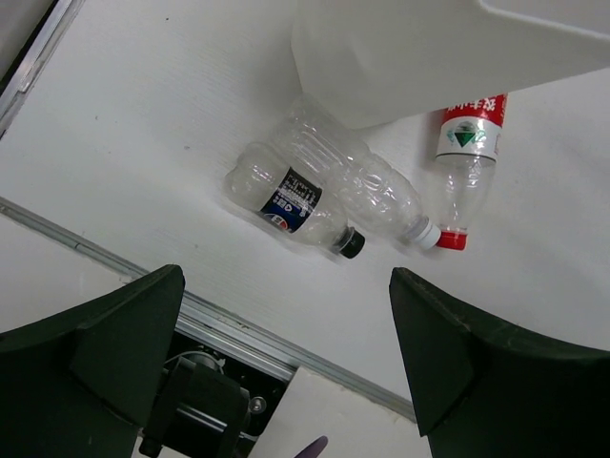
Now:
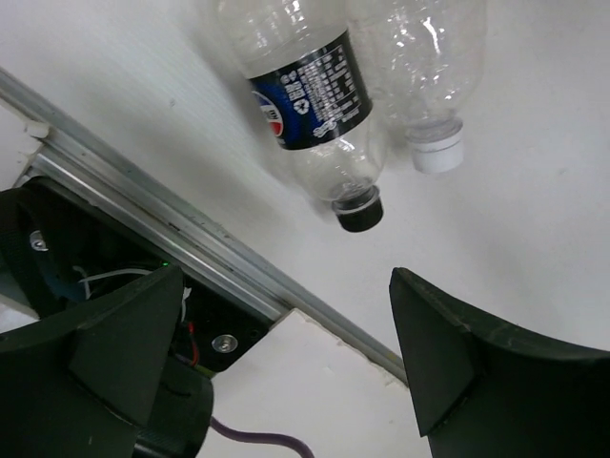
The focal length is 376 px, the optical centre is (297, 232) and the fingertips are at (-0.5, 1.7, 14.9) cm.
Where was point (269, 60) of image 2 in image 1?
[263, 198]
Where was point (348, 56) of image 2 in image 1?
[296, 177]
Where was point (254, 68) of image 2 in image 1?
[259, 204]
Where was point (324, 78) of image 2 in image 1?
[290, 191]
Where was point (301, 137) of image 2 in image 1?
[296, 221]
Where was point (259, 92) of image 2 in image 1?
[267, 213]
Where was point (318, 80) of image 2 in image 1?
[289, 193]
